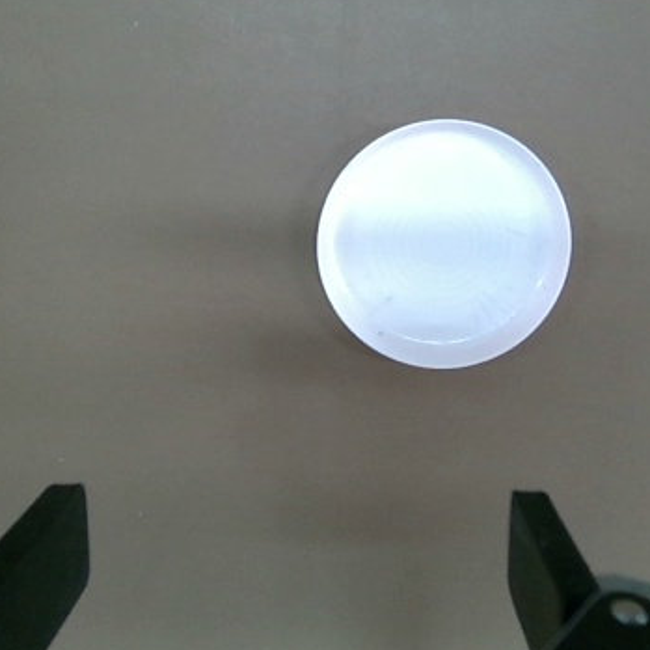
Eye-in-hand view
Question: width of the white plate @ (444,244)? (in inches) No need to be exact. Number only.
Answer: 7

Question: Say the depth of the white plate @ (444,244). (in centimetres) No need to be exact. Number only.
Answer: 54

